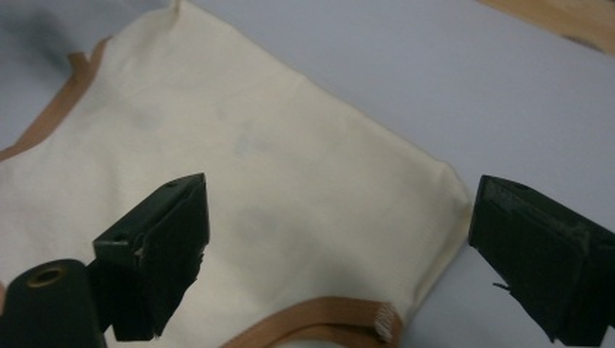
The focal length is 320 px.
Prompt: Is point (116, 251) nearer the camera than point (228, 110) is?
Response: yes

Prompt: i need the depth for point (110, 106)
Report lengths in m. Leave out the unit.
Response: 0.222

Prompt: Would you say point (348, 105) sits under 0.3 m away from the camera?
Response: yes

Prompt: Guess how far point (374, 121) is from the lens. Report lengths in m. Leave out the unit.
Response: 0.200

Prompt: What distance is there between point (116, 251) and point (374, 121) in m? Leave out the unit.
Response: 0.168

